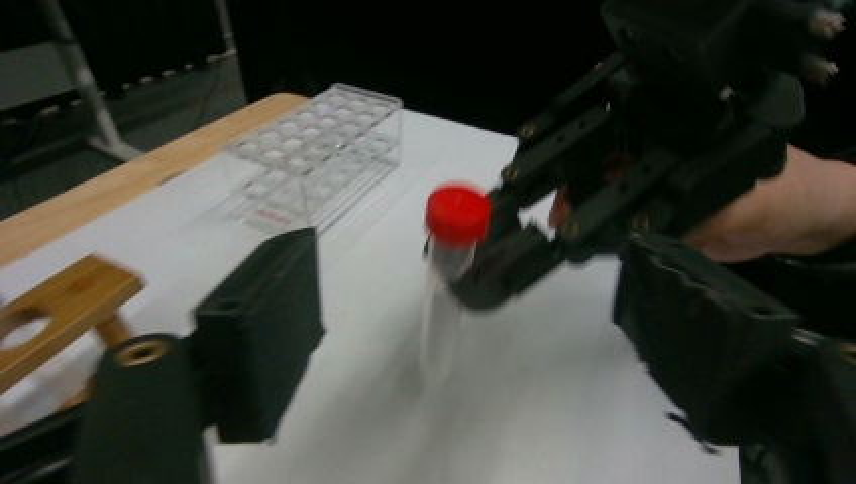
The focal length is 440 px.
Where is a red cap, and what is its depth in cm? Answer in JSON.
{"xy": [459, 206], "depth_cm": 14.9}
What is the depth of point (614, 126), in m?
0.177
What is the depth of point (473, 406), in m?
0.263
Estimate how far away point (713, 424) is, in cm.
6.9
